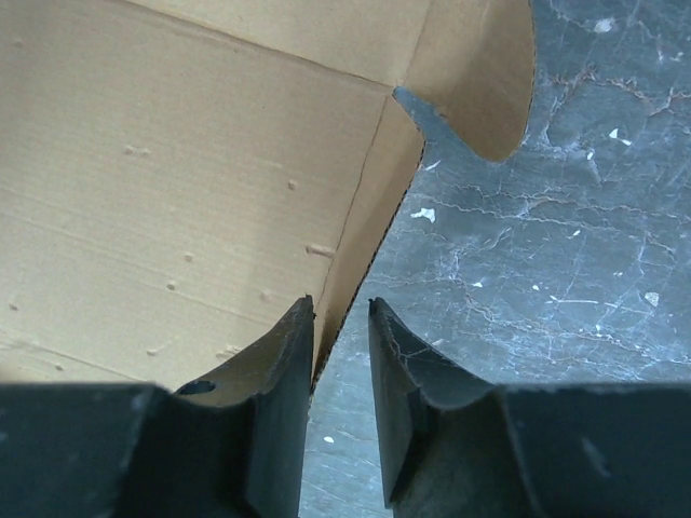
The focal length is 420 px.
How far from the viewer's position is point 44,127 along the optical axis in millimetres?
174

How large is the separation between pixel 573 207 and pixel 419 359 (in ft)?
0.396

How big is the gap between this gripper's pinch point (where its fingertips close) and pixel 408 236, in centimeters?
6.2

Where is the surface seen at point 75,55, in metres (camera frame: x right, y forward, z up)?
(-0.108, 0.166, 0.081)

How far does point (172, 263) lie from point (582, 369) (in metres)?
0.215

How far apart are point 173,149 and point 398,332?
122 mm

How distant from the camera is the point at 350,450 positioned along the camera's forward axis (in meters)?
0.315

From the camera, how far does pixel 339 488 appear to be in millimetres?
355

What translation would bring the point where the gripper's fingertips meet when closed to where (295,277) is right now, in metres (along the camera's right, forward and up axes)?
(-0.020, 0.034, 0.009)

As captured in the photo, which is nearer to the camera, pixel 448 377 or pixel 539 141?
pixel 448 377

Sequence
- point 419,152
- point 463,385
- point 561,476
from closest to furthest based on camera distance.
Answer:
1. point 561,476
2. point 463,385
3. point 419,152

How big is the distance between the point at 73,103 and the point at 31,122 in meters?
0.021

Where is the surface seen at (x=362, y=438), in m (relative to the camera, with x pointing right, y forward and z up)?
(0.012, 0.303, -0.129)

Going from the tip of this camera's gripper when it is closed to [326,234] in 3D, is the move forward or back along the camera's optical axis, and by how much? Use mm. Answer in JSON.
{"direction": "forward", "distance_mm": 26}

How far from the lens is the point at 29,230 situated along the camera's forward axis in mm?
188

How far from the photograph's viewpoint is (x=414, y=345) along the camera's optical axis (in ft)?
0.325

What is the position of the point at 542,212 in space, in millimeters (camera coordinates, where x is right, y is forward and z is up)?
(83, 176, 20)

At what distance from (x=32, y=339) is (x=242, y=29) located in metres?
0.179

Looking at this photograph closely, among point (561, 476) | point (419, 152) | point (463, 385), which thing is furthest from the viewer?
point (419, 152)

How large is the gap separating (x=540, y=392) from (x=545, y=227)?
6.43 inches

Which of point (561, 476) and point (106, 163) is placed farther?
point (106, 163)

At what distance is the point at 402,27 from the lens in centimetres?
14.2

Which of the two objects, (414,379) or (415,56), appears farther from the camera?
(415,56)

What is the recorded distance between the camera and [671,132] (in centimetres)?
14.9

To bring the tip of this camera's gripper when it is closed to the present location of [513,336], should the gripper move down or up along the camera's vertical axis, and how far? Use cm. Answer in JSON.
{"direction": "down", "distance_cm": 2.3}

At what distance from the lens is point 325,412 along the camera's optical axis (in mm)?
291

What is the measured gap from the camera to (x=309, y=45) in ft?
0.491
